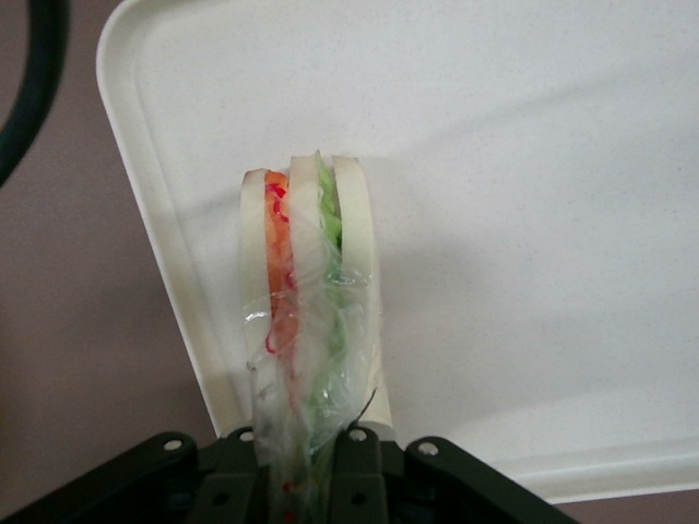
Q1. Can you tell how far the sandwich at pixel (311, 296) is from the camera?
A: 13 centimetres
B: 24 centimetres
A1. A

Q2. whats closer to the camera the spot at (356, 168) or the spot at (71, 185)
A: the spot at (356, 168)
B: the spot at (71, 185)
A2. A

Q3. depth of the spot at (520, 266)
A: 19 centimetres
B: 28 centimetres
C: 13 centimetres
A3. A

